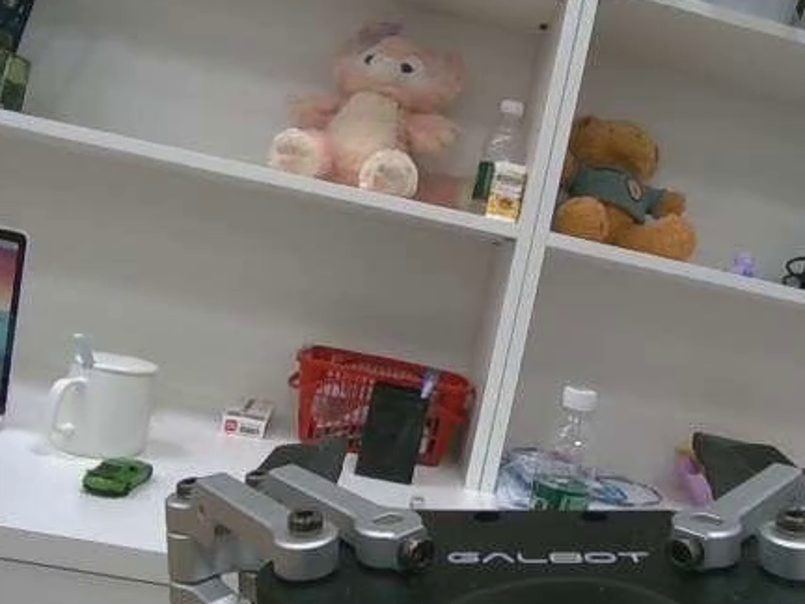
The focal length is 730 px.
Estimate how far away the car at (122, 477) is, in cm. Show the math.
Actual span ≈ 6.4 cm
Opposite edges: (84, 477), (151, 477)
Span in pixels = 151 - 84 = 67 px
Depth = focal length × actual span / span in pixels = 730 × 6.4 / 67 = 69.7 cm
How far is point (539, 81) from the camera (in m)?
1.07
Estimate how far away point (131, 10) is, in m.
1.11
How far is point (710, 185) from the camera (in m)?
1.22
